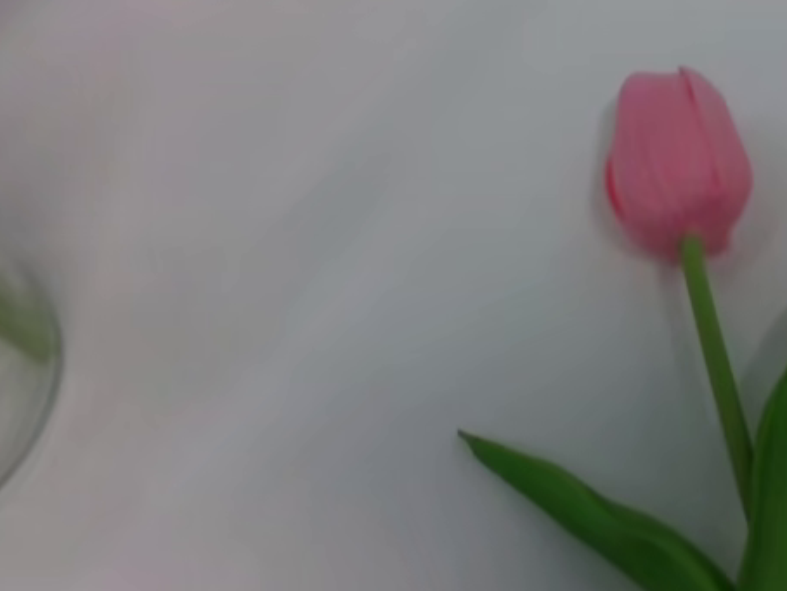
1. Teleop here, how wide is the pink bud near (x=678, y=160) so I can set the jaws? Tell me briefly.
3.2 cm wide.
2. How far back from the lens is the pink bud near (x=678, y=160)? Tell me briefly.
24.0 cm from the camera.
